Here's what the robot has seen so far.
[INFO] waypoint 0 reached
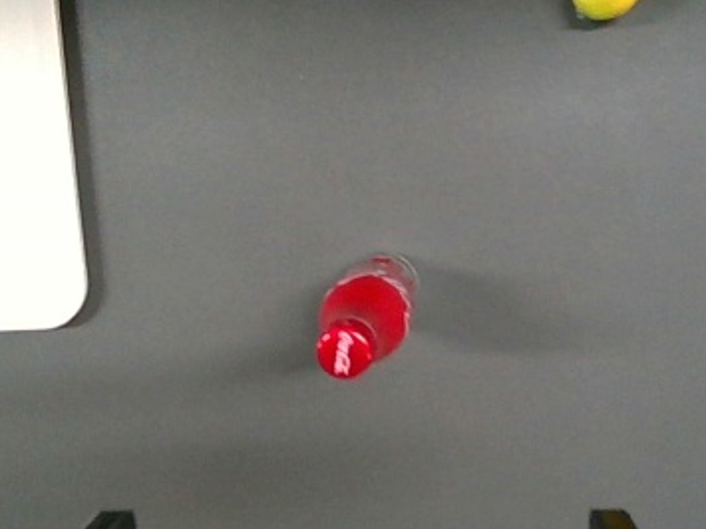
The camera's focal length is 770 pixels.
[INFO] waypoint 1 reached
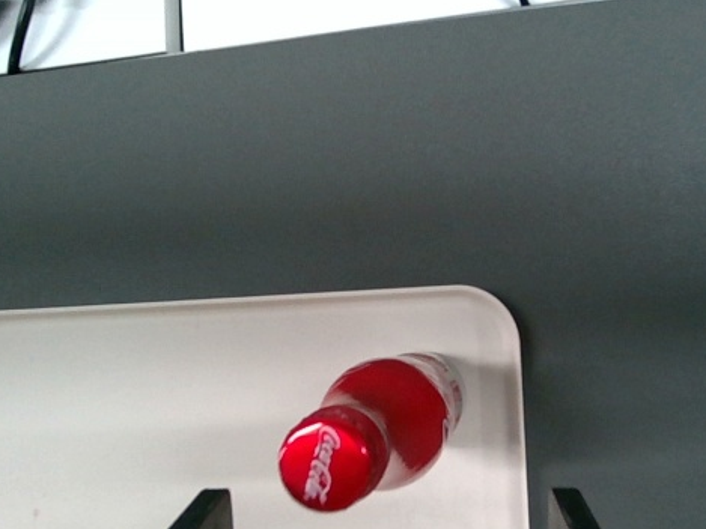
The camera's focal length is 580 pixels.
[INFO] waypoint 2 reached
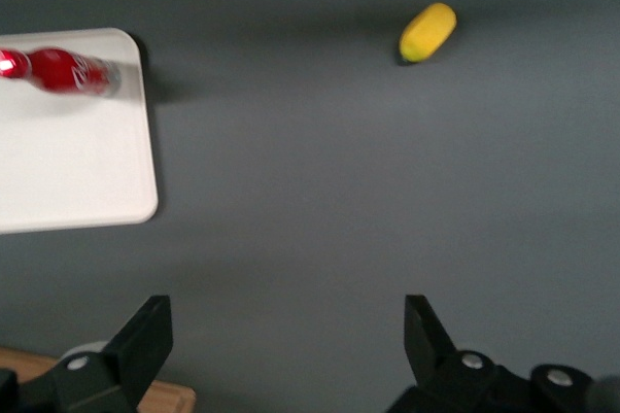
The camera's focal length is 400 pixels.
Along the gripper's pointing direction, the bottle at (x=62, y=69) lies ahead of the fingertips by 0.278 m.
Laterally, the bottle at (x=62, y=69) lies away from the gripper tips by 0.253 m to the left.
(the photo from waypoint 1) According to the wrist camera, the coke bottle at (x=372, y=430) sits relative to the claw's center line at 0.015 m up.
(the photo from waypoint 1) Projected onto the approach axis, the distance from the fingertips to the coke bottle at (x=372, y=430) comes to 0.014 m.
